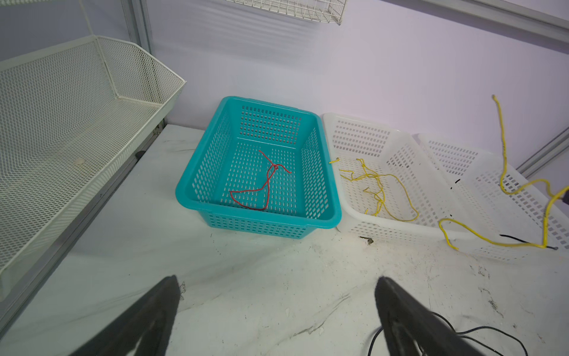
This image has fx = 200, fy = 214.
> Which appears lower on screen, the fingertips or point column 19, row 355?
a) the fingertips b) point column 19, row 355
b)
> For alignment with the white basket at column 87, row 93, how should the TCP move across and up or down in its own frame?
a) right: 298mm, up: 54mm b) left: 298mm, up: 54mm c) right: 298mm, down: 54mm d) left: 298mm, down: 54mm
b)
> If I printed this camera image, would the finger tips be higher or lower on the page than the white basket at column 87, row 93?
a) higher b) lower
b)
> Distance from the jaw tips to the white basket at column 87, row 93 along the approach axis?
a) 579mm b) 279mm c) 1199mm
b)
